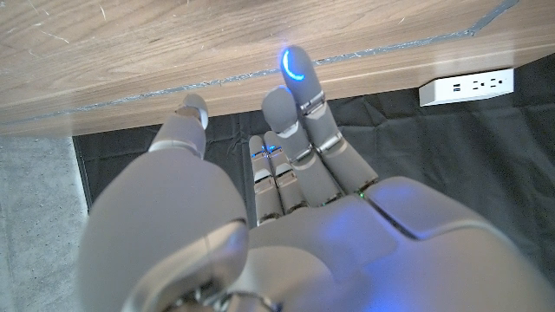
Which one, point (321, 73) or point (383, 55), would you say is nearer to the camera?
point (383, 55)

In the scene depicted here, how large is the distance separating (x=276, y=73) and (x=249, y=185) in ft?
1.256

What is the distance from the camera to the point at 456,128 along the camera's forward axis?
0.465 m

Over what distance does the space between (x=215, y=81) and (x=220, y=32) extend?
0.140m

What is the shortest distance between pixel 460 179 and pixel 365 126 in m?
0.250

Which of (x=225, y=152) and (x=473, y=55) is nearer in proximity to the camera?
(x=473, y=55)

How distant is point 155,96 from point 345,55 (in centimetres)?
35.0

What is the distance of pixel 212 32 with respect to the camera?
7.71 inches

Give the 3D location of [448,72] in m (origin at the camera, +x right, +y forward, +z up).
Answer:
(0.345, 0.379, 0.161)

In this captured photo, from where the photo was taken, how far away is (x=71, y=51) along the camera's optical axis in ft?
0.685

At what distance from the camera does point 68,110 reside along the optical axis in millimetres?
434

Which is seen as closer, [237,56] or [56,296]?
[237,56]

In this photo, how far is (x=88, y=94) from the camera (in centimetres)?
33.6

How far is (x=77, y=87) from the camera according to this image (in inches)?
12.02

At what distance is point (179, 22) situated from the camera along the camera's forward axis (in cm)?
17.9

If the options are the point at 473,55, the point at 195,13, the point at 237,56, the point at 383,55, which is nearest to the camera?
the point at 195,13

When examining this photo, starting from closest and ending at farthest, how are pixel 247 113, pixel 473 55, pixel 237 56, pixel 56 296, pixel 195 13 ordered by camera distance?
1. pixel 195 13
2. pixel 237 56
3. pixel 473 55
4. pixel 247 113
5. pixel 56 296

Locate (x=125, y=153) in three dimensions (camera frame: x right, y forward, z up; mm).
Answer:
(-596, 773, 27)

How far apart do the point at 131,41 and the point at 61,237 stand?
3.333 feet

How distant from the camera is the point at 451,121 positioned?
0.466m

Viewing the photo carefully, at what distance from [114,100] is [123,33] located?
0.855 feet

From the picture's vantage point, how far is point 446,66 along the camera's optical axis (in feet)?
1.130

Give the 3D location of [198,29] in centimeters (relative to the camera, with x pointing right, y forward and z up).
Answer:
(-7.4, 19.0, 11.9)
